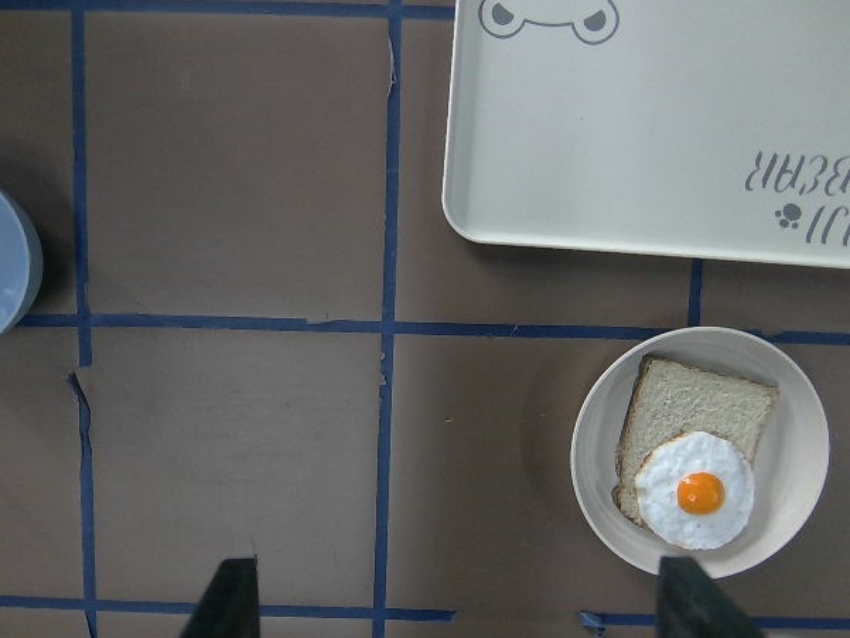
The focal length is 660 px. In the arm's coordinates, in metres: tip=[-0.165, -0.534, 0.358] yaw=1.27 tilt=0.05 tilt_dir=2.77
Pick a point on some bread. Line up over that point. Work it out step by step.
Bread: pixel (678, 399)
Where the gripper would land: (419, 383)
Offset right in the picture ≈ 0.197 m
Offset up in the picture ≈ -0.013 m
Picture right, in the arm's axes = (cos(yaw), sin(yaw)) = (cos(1.27), sin(1.27)) = (0.296, 0.955)
Picture up, in the arm's axes = (-sin(yaw), cos(yaw)) = (-0.955, 0.296)
Move = offset right * picture right + offset up * picture up = 0.197 * (0.296, 0.955) + (-0.013) * (-0.955, 0.296) = (0.071, 0.184) m
New position = tip + move = (-0.165, -0.534) + (0.071, 0.184) = (-0.094, -0.350) m
Distance to move = sqrt(0.071^2 + 0.184^2) = 0.197 m
Lined up before moving (within 0.02 m)? 0.197 >= 0.02, so no
